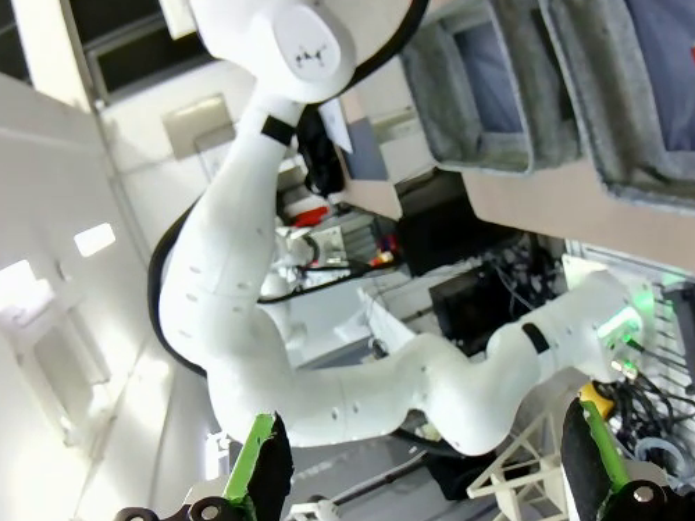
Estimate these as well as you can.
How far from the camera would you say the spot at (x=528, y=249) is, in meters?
I'd estimate 2.570 m.
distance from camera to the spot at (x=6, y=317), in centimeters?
218.4 cm from the camera.
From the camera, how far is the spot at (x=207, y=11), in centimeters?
Depth: 43.6 cm.
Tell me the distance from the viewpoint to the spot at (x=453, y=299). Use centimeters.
The camera is 292.1 cm from the spot at (x=453, y=299).
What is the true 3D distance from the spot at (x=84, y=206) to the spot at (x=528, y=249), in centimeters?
~377.2 cm
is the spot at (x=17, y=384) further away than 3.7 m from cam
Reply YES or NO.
NO.
